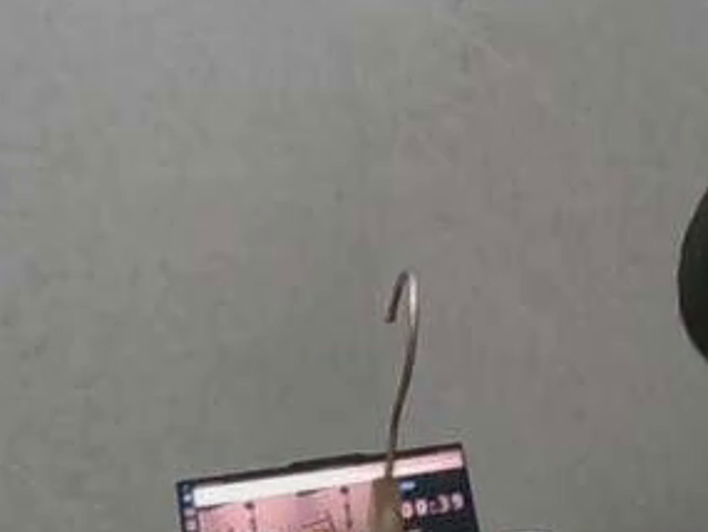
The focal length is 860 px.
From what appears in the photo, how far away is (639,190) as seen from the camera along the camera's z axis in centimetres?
108.0

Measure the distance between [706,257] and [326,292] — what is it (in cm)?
65.7

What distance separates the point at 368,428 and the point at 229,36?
47.2 centimetres

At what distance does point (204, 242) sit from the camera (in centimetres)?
98.3

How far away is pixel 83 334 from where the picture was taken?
95.1cm

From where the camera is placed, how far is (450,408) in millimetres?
1026

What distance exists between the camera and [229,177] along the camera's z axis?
3.252ft

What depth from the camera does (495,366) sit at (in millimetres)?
1042

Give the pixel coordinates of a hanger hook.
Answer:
[393,451]

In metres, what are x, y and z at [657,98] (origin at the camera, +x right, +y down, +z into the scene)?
(0.397, -0.219, 1.087)

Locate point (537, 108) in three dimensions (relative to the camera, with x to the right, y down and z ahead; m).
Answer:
(0.233, -0.197, 1.063)

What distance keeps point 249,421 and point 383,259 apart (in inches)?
9.47

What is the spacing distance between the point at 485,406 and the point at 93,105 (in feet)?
1.827

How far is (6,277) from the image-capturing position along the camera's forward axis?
3.070ft

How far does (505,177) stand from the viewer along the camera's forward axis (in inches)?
41.56
